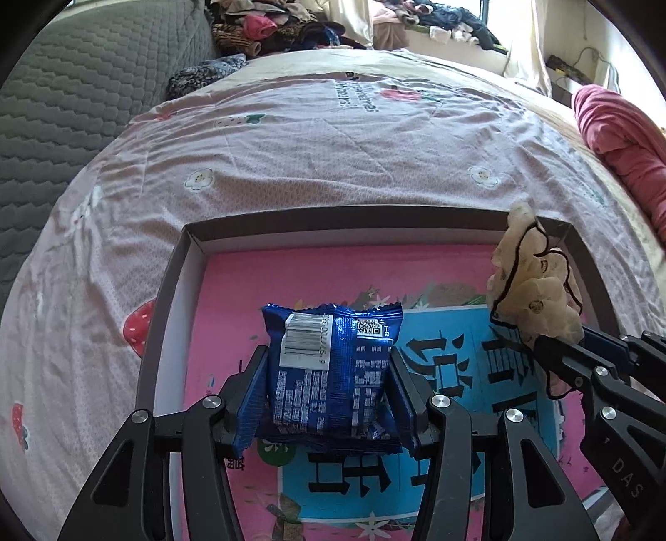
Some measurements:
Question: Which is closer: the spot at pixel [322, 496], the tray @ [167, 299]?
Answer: The spot at pixel [322, 496], I think.

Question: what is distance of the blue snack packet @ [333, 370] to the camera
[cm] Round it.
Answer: Around 10 cm.

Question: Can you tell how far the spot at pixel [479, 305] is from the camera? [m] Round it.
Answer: I'd say 0.14 m.

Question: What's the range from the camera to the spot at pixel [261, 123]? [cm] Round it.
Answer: Roughly 27 cm from the viewpoint.

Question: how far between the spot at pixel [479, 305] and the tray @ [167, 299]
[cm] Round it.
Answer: Somewhere around 19 cm.

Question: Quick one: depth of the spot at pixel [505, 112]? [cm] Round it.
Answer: 33 cm, roughly.

